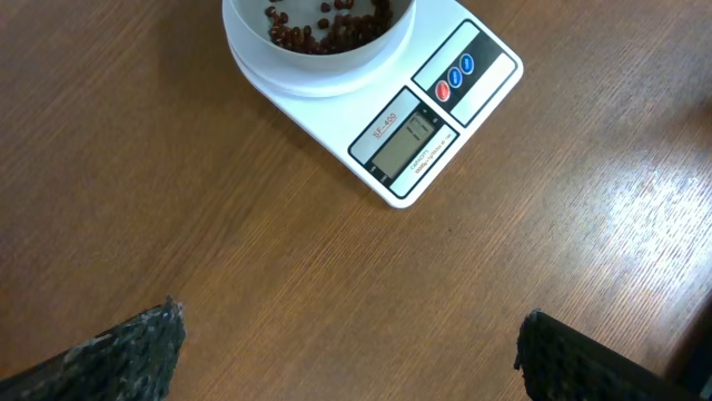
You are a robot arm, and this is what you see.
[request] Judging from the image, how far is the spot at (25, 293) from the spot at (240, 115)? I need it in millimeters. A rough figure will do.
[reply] 219 mm or so.
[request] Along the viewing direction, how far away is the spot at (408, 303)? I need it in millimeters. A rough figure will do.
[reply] Its depth is about 272 mm.
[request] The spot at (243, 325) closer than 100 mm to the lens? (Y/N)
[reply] N
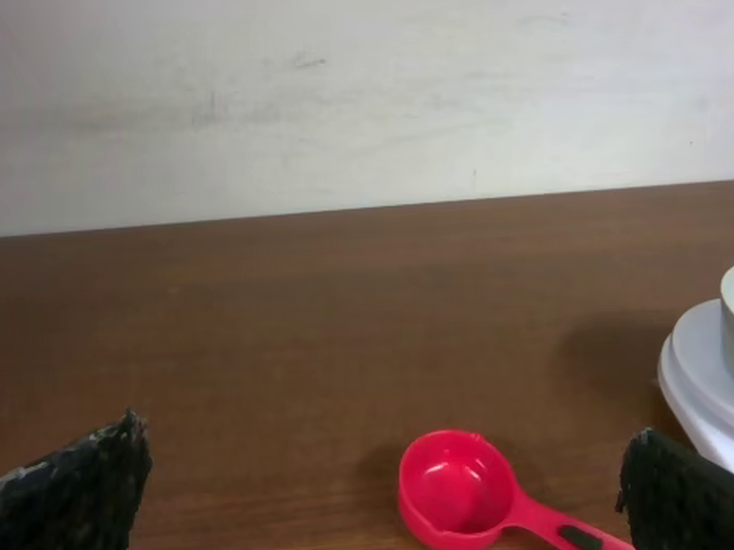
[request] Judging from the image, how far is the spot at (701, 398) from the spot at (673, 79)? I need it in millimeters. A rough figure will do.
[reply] 437 mm or so.
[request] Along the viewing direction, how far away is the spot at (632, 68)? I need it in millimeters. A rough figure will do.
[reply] Its depth is about 554 mm.
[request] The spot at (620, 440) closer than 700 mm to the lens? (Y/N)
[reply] Y
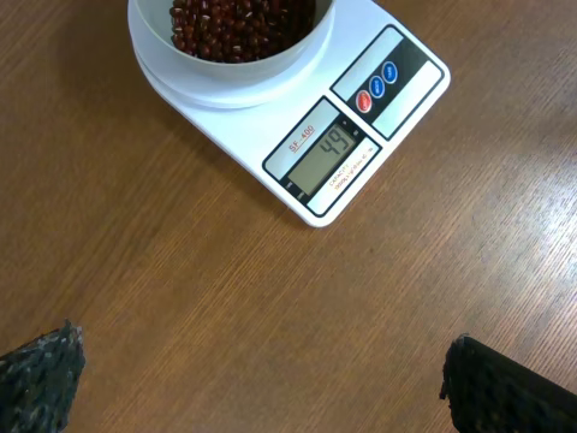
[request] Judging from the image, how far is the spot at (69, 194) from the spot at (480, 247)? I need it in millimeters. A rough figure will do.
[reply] 305 mm or so.
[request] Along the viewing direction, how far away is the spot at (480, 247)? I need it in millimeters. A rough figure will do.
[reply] Its depth is about 286 mm.
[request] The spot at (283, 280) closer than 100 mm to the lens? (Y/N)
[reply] N
